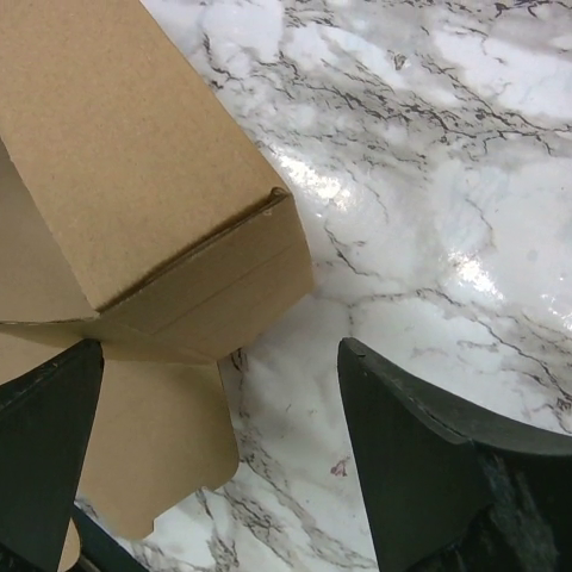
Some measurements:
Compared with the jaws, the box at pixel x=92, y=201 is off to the left.
